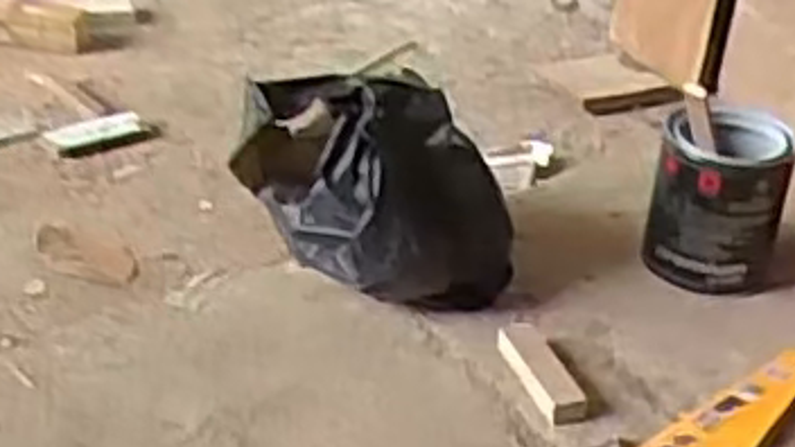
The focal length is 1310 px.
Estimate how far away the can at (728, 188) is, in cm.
108.6
